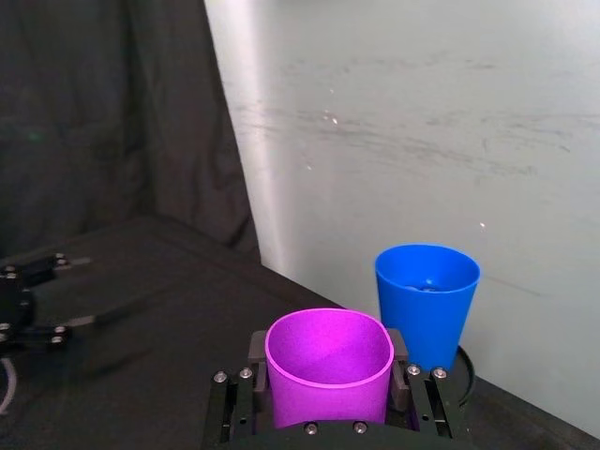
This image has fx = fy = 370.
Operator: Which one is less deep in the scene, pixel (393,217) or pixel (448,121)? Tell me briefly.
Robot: The closer one is pixel (448,121).
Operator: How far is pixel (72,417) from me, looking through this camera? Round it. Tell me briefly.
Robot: Looks like 35 centimeters.
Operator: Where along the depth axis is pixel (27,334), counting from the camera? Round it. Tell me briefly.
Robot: I'd say 31 centimeters.
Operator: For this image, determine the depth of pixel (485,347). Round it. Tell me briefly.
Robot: I'd say 66 centimeters.
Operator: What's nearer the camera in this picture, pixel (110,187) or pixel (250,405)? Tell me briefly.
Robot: The nearer one is pixel (250,405).
